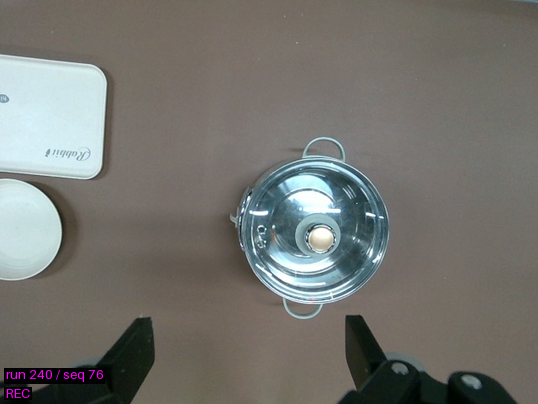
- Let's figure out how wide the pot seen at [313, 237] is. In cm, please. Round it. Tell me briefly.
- Close to 25 cm.
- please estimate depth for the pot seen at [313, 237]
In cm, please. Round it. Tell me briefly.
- Roughly 49 cm from the viewpoint.
